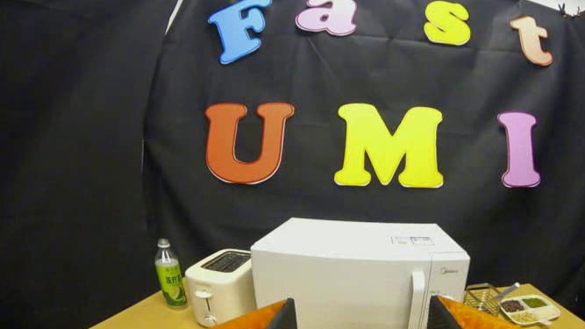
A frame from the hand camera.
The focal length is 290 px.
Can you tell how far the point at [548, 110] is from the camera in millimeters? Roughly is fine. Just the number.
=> 634
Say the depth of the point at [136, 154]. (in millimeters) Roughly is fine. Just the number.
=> 882
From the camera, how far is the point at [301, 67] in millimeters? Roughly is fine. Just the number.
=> 900
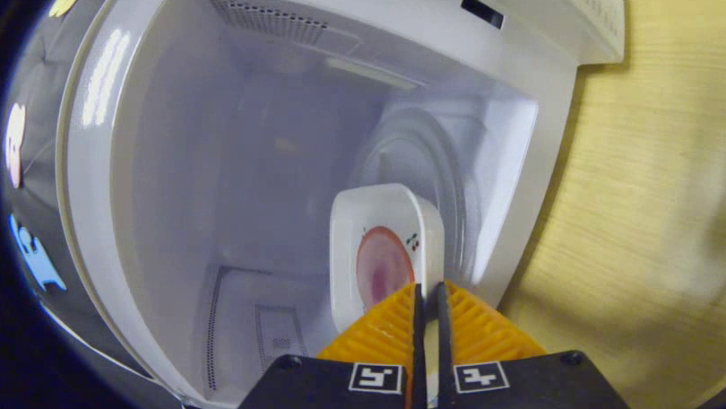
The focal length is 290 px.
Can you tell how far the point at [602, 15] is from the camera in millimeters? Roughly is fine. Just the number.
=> 68
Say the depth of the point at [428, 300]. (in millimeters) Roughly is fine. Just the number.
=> 133
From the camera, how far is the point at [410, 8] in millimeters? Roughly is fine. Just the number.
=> 80
